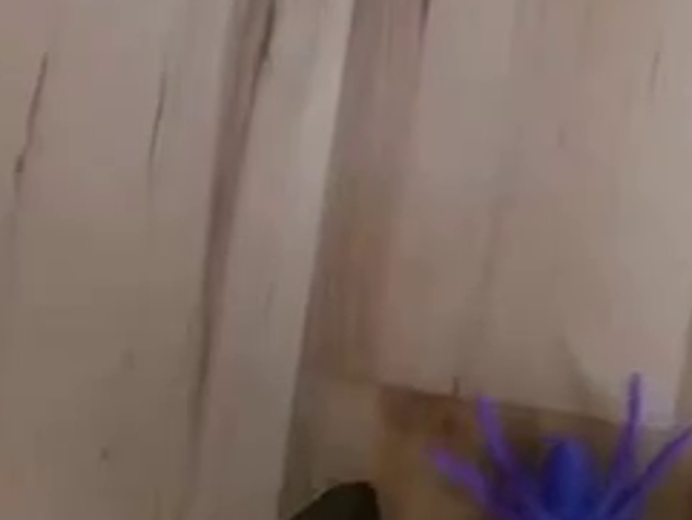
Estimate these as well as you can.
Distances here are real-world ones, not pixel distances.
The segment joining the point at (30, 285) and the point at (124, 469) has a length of 0.9 inches.
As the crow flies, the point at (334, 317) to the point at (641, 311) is 1.4 inches.
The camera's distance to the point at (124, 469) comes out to 4.3 inches.
